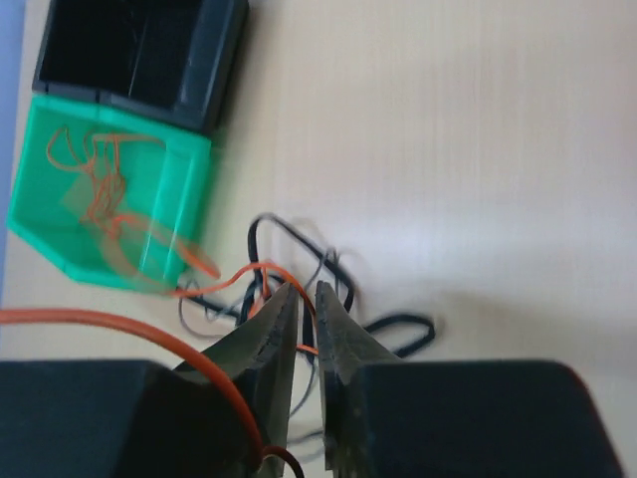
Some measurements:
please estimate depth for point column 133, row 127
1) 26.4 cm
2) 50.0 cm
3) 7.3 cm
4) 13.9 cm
1
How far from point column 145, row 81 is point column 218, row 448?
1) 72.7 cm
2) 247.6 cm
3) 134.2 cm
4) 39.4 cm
4
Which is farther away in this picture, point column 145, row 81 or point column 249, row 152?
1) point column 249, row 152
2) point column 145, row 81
2
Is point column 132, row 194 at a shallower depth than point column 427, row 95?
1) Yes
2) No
2
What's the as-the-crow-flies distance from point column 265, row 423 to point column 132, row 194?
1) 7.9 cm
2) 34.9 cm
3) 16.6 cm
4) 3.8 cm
2
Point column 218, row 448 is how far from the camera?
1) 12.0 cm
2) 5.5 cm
2
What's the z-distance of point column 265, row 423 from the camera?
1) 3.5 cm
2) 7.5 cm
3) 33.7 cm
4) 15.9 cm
2
